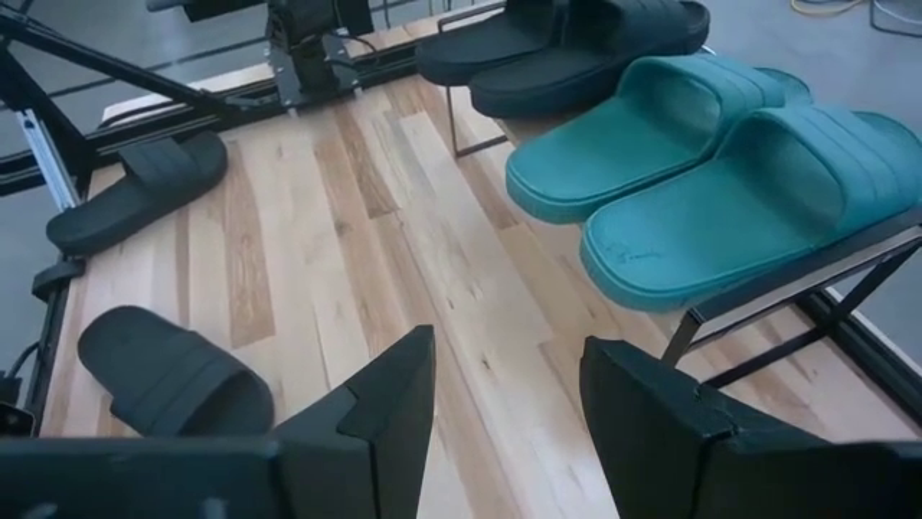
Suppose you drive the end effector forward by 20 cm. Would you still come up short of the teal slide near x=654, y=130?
Yes

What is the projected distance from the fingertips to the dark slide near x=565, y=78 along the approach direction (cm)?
~35.0 cm

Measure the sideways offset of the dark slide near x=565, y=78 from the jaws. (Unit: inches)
3.1 in to the right

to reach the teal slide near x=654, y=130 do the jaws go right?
Yes

